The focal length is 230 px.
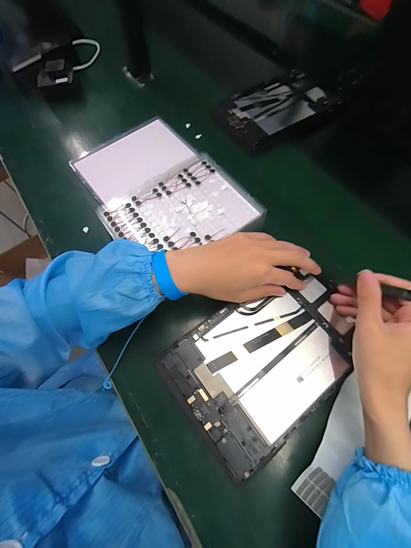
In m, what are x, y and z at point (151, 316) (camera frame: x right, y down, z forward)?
(-0.084, 0.066, 0.354)

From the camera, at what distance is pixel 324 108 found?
484mm

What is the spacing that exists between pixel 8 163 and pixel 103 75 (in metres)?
0.321

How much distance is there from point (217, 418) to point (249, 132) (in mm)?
500

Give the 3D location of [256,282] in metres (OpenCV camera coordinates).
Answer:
(0.058, 0.010, 0.262)

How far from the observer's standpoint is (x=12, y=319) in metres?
0.271

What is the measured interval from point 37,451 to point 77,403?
0.064 metres

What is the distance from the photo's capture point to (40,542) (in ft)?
0.569

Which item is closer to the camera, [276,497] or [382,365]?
[382,365]

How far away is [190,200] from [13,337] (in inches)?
11.84

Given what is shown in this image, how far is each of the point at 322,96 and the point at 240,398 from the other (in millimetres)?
621

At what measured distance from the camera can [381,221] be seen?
622 millimetres

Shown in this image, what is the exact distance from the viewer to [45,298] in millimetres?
295

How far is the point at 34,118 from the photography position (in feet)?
1.848

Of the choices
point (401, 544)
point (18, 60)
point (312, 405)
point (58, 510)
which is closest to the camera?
point (401, 544)

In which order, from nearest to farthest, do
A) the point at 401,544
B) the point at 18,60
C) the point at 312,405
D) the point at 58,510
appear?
1. the point at 401,544
2. the point at 58,510
3. the point at 312,405
4. the point at 18,60

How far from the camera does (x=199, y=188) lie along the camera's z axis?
388mm

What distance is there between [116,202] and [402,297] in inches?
15.69

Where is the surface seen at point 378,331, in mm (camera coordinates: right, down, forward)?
(169, 56, 224)

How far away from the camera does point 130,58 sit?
55.8 cm

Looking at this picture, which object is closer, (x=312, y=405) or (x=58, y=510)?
(x=58, y=510)

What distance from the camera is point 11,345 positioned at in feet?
0.866

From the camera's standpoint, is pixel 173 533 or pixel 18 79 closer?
pixel 173 533
